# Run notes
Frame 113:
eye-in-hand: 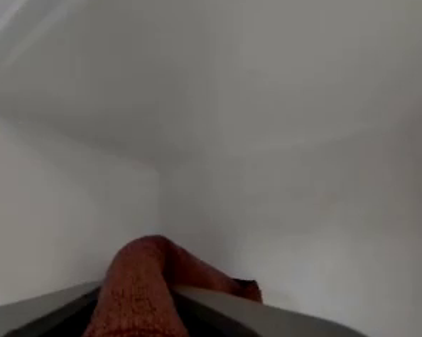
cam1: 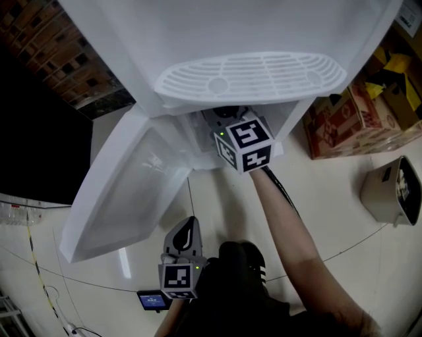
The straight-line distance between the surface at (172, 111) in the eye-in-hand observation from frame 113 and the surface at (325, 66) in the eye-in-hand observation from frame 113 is 3 in.
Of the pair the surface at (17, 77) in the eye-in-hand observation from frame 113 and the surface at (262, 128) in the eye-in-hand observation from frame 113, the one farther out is the surface at (262, 128) in the eye-in-hand observation from frame 113.
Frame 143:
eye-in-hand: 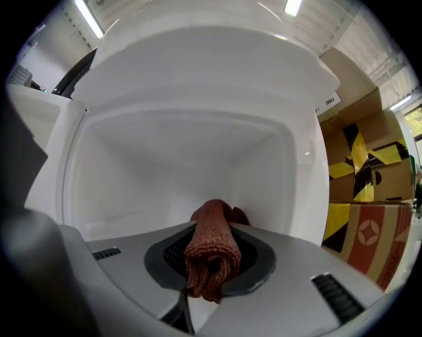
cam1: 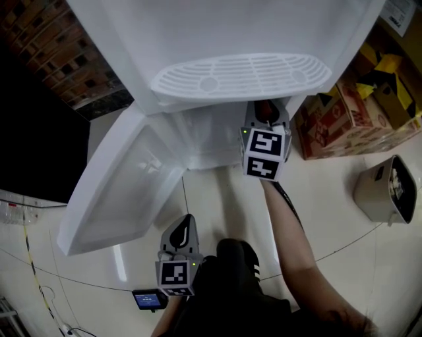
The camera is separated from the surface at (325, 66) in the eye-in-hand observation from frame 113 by 4 in.
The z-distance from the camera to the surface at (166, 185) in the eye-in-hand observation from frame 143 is 9 in.
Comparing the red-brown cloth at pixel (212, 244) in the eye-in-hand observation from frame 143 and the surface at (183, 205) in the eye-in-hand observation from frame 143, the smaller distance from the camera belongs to the red-brown cloth at pixel (212, 244) in the eye-in-hand observation from frame 143.
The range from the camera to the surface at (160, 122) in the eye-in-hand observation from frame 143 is 3 in.
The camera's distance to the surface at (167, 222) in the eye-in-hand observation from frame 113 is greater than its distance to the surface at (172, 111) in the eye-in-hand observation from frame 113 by 3 in.
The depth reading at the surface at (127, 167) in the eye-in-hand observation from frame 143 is 6 in.
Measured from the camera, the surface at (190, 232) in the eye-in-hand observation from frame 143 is 3 in away.
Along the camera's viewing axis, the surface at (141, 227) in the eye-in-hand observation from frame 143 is 7 in out.
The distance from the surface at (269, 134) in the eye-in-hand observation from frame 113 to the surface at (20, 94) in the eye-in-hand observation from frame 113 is 6 in.
